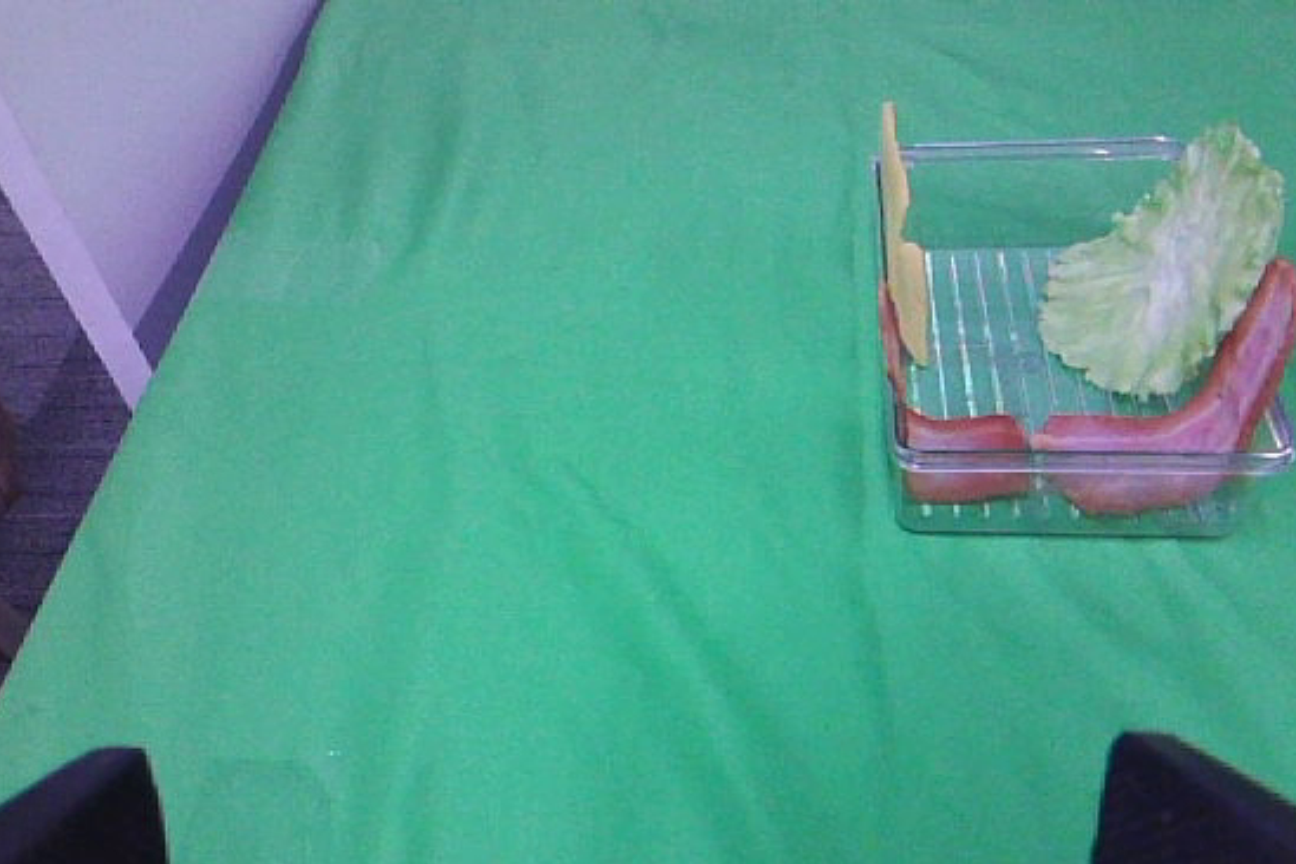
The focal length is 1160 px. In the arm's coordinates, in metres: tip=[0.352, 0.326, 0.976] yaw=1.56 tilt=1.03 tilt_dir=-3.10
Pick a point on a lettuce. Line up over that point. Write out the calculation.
Lettuce: pixel (1162, 265)
Going straight down, the gripper lands: below the image
Gap right in the image ≈ 0.206 m
Gap up in the image ≈ 0.325 m
Image right, in the arm's axes = (cos(yaw), sin(yaw)) = (cos(1.56), sin(1.56)) = (0.011, 1.000)
Image up, in the arm's axes = (-sin(yaw), cos(yaw)) = (-1.000, 0.011)
Move = gap right * image right + gap up * image up = 0.206 * (0.011, 1.000) + 0.325 * (-1.000, 0.011) = (-0.323, 0.210) m
Target = tip + move = (0.352, 0.326) + (-0.323, 0.210) = (0.029, 0.536) m
Distance to move = sqrt((-0.323)^2 + 0.210^2) = 0.385 m
Lined up already (within 0.02 m)? 0.385 >= 0.02, so no
